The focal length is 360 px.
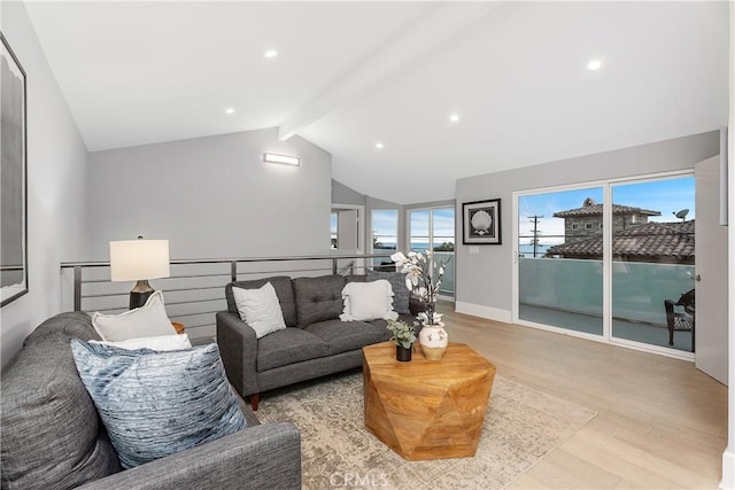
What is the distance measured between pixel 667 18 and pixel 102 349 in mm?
3562

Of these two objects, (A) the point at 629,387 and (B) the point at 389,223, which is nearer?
(A) the point at 629,387

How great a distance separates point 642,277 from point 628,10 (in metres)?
2.77

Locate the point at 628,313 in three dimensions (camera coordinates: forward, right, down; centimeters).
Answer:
(400, 292, 77)

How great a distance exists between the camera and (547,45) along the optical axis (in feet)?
8.94

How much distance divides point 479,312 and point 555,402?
2872mm

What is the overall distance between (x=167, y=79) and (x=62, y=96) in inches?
27.1

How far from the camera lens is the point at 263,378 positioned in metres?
2.51

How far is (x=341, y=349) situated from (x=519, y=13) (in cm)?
278

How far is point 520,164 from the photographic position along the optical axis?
482cm

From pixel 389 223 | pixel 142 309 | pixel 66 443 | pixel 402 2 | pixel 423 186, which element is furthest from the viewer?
pixel 389 223

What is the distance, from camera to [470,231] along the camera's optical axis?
5.59 meters

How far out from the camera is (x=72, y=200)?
9.88 feet

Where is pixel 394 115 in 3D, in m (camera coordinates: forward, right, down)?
(4.29, 0.32, -1.56)

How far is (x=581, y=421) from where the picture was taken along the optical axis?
93.2 inches

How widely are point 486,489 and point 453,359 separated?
0.68 meters

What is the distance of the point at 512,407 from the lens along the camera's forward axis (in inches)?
100

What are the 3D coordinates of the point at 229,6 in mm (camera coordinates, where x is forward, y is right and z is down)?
(2027, -785, -1355)

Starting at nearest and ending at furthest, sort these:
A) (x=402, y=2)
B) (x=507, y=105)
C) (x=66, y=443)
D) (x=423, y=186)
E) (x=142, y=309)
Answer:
(x=66, y=443)
(x=142, y=309)
(x=402, y=2)
(x=507, y=105)
(x=423, y=186)

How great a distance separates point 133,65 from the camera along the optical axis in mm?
2395

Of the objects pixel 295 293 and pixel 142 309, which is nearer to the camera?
pixel 142 309

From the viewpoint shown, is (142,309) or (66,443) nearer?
(66,443)

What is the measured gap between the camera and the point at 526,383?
9.77 ft
